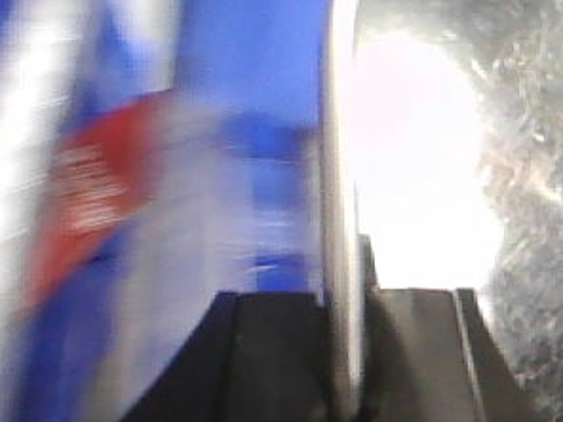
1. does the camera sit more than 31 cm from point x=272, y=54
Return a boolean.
True
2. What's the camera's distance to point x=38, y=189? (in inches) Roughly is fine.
18 in
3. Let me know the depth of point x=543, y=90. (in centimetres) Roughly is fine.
18 cm
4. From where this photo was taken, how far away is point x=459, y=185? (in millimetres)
173 mm
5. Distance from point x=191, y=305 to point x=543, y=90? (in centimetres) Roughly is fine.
28 cm
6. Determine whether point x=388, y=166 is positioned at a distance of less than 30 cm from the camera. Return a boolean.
True
